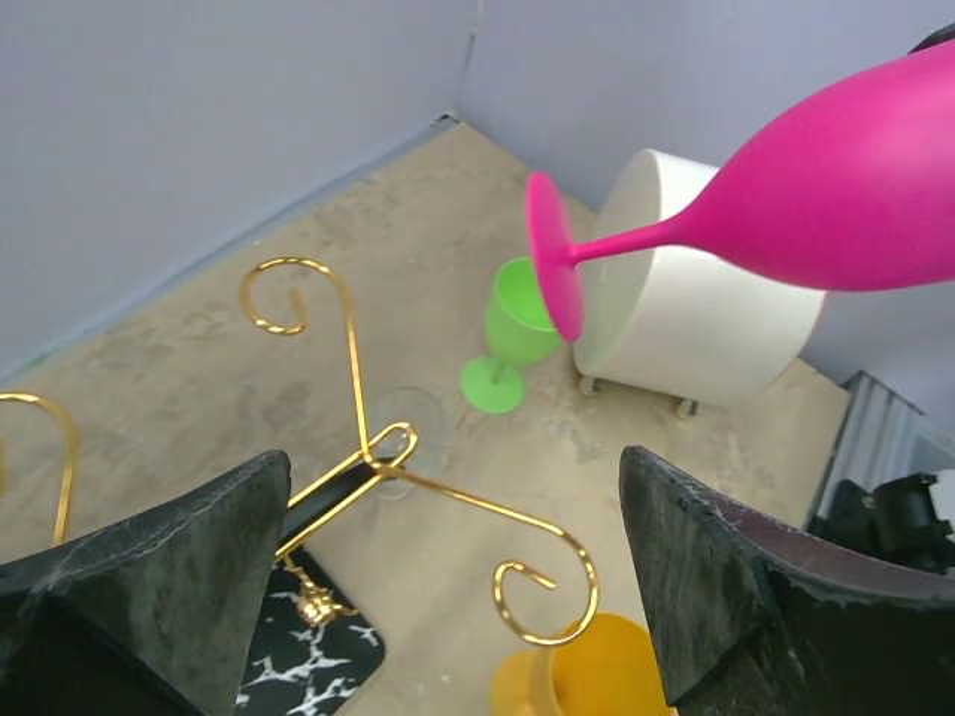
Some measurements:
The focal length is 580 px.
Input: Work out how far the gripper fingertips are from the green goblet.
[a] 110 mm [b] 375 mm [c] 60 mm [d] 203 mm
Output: b
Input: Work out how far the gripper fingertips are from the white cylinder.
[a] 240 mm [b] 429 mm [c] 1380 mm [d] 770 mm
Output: b
